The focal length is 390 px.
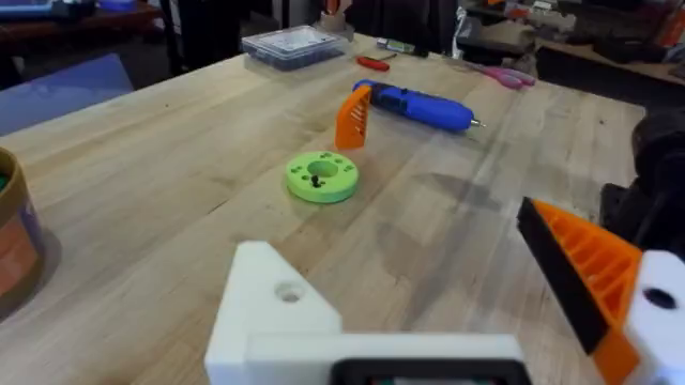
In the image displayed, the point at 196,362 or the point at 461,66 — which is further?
the point at 461,66

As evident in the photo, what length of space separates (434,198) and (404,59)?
1.731 feet

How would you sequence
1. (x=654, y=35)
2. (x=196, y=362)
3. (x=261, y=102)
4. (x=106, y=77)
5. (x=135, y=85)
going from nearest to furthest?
(x=196, y=362), (x=261, y=102), (x=106, y=77), (x=654, y=35), (x=135, y=85)

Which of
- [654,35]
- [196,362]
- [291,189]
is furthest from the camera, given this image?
[654,35]

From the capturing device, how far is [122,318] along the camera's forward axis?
315mm

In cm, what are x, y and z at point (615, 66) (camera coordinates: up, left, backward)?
(54.3, -115.8, -163.0)

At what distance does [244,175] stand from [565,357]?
0.380m

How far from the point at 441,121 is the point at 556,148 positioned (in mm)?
189

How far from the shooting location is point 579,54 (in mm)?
1672

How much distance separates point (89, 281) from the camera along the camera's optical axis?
33.9 cm

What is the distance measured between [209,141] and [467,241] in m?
0.362

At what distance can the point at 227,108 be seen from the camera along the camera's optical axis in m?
0.624

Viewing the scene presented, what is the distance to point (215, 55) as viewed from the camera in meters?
2.519

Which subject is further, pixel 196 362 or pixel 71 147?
pixel 71 147

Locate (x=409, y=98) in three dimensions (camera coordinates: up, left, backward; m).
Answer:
(0.158, -0.113, -0.630)

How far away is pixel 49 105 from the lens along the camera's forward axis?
1.321 meters

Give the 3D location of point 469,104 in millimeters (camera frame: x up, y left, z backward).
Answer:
(172, -242, -727)

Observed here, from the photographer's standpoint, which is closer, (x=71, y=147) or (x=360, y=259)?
(x=360, y=259)

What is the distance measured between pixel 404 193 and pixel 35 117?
1377mm

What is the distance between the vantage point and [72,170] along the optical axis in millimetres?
462

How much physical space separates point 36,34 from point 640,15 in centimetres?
235.9

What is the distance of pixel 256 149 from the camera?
53.5 cm

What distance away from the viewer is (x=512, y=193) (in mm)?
507
